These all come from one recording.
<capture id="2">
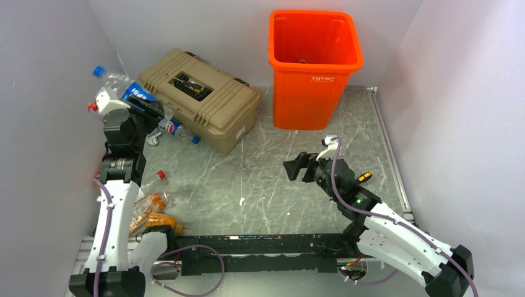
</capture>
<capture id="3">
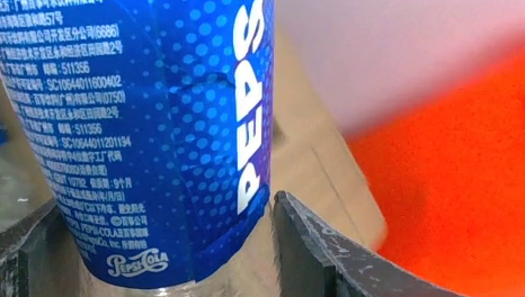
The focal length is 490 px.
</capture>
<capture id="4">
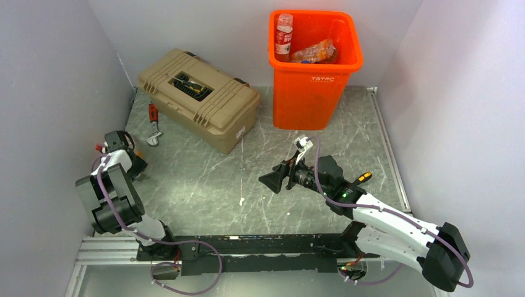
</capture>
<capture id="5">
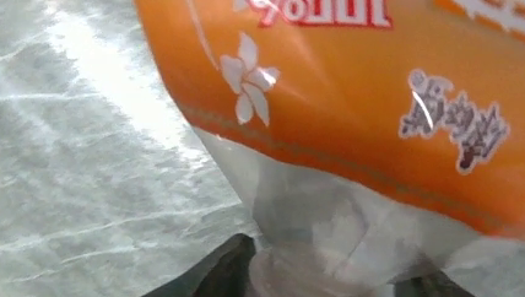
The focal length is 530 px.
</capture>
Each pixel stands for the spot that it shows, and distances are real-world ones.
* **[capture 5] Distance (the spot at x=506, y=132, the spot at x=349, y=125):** 0.023 meters
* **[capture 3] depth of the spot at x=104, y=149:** 0.090 meters
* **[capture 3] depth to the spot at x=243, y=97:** 0.096 meters
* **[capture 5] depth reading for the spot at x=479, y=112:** 0.074 meters
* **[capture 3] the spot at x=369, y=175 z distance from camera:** 0.629 meters
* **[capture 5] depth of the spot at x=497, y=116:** 0.073 meters
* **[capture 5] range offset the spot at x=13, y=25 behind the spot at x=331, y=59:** 0.075 meters
